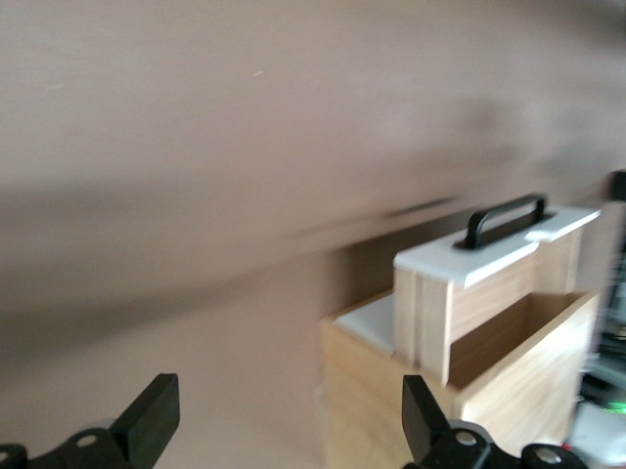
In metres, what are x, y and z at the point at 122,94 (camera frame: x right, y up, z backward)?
(-0.149, 0.112, -0.290)

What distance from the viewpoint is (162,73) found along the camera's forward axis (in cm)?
30.5

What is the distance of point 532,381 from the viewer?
436 millimetres

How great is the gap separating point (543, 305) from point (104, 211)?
24.12 inches

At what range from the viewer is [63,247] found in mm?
288

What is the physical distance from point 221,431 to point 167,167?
29.7cm

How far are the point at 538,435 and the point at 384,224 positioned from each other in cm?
34.9

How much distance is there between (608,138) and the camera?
41.50 inches

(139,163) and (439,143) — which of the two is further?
(439,143)

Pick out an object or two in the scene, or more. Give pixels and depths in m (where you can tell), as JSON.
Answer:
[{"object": "handle", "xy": [505, 218]}, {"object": "drawer", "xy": [488, 293], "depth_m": 0.533}]

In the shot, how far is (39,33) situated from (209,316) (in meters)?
0.264

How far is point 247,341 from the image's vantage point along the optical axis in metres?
0.421

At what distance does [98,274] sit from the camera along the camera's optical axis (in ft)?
1.012

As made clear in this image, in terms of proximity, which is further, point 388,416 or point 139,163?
point 388,416

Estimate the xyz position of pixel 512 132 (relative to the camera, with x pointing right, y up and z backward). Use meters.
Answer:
(0.362, 0.197, -0.697)

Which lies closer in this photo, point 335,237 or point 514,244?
point 514,244

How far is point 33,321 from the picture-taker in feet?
0.943

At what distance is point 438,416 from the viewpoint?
0.385 ft
